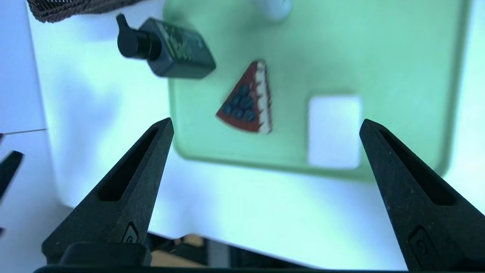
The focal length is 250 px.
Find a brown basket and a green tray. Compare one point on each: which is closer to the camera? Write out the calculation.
Brown basket: at (49, 12), depth ≈ 37.4 cm
Green tray: at (374, 49), depth ≈ 27.7 cm
Comparison: 27.7 < 37.4
Closer: green tray
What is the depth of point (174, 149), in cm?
44.1
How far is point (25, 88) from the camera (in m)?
0.577
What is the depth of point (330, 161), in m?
0.294
